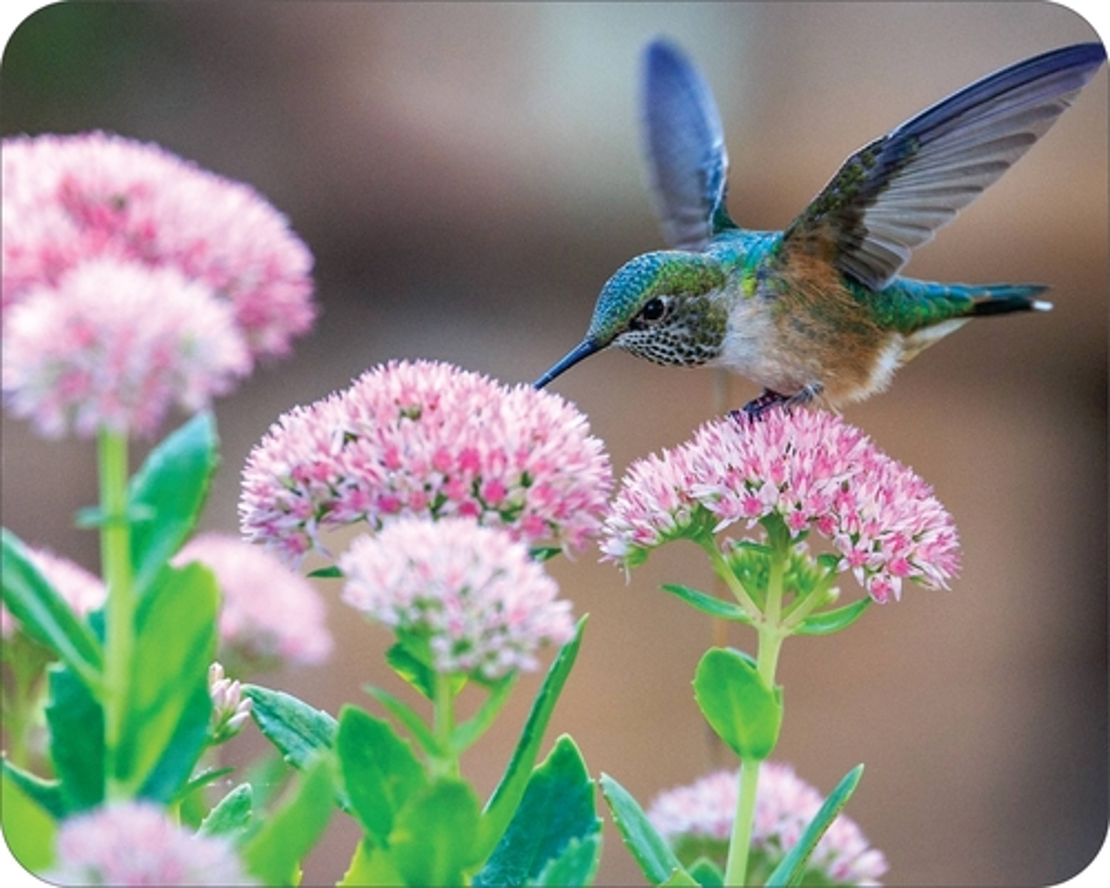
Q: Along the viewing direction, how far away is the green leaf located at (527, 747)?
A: 358 mm
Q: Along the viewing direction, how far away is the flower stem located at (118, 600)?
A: 335 mm
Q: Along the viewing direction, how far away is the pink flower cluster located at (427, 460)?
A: 350 mm
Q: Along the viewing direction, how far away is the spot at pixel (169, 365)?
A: 321 mm
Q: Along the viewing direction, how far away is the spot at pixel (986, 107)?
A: 458 mm
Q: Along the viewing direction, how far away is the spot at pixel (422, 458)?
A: 350 mm
